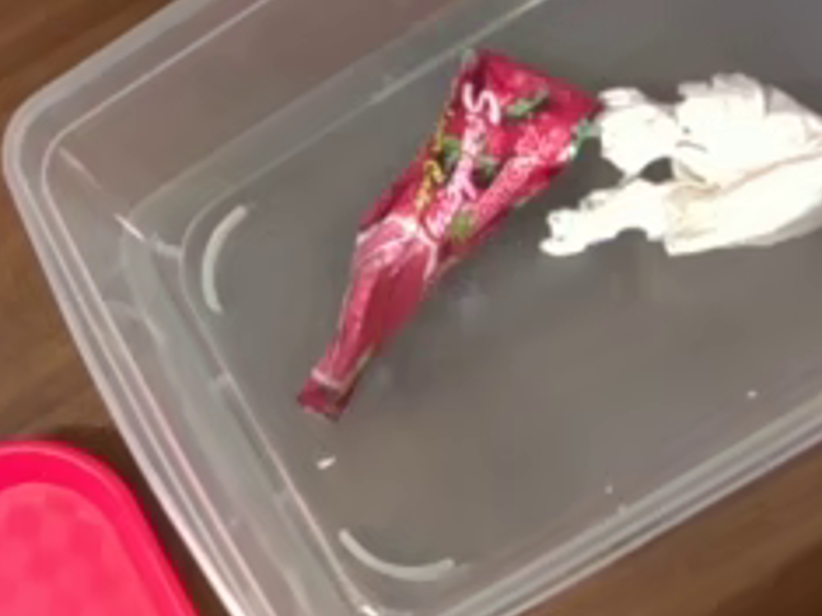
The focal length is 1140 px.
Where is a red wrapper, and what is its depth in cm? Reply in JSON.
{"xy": [508, 131], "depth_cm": 37.3}
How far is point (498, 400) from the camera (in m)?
0.38
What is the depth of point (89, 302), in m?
0.31
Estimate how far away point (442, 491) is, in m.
0.38
